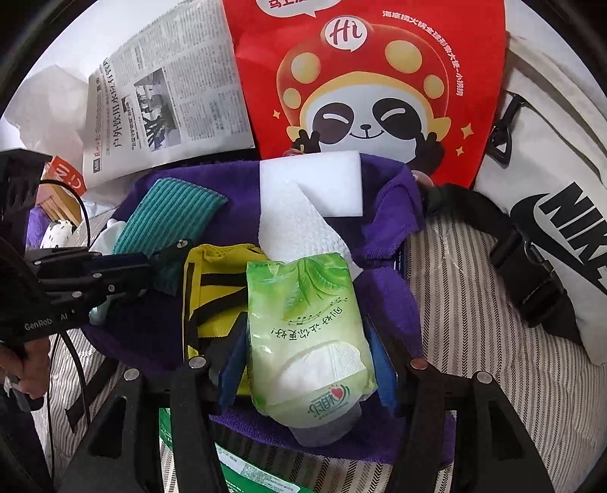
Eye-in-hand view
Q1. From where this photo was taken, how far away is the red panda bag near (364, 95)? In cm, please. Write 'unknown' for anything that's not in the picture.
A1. roughly 14.9 cm

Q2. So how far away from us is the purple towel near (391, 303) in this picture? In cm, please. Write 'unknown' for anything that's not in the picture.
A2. roughly 11.9 cm

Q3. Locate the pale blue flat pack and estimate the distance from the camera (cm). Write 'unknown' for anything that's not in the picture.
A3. unknown

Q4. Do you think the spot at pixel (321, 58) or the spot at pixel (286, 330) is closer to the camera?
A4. the spot at pixel (286, 330)

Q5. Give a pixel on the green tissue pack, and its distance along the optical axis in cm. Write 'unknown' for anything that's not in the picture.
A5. (307, 334), 9.5 cm

